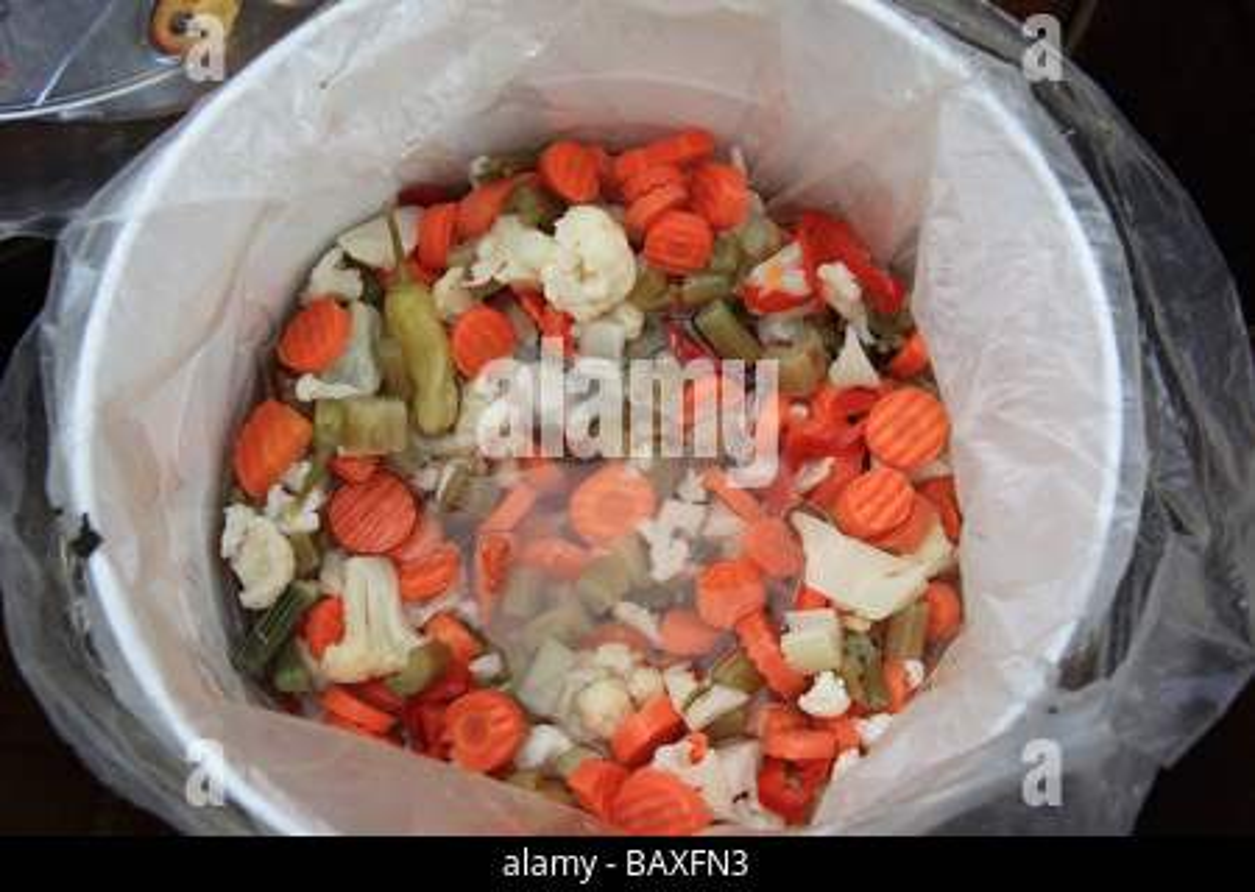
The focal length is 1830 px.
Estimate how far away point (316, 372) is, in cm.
68.1
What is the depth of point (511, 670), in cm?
68.6
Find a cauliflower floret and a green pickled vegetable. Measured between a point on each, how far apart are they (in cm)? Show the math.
Cauliflower floret: at (369, 625), depth ≈ 66.7 cm
Green pickled vegetable: at (422, 344), depth ≈ 68.4 cm
Difference in the image plane ≈ 10.5 cm
Depth difference = 68.4 - 66.7 = 1.7 cm
Straight-line distance = √(difference in the image plane² + depth difference²) = √(10.5² + 1.7²) = 10.6 cm
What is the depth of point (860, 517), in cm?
66.9
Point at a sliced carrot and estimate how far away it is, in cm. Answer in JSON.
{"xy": [269, 447], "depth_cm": 66.9}
